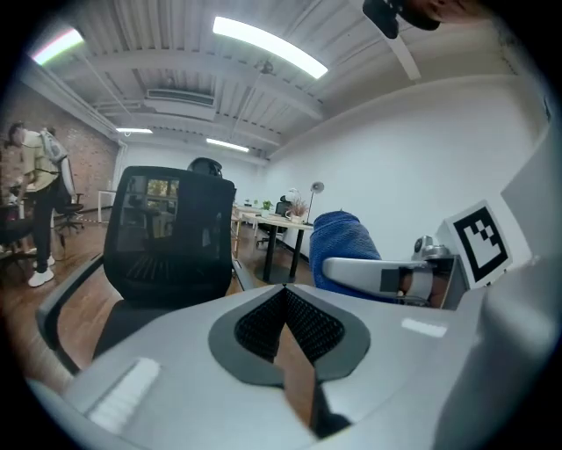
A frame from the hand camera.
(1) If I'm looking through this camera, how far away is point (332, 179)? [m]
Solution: 2.05 m
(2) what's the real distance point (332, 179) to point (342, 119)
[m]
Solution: 1.11 m
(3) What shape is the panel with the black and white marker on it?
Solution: roughly square
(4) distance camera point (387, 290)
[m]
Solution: 0.08 m
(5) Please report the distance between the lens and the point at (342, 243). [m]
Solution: 0.14 m
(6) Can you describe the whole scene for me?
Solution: It's a fisheye view of an office with white walls, a brick wall, a wooden-looking floor and bright ceiling lights. Gripper hardware fills the foreground, with a black mesh-backed chair just past it and desks further back. A person is standing on the left, and something blue and fabric-like is on the right near a black and white marker.
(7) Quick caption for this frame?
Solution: A fisheye wrist or gripper camera view of an office, with the gripper up close and an office chair and desks beyond it.
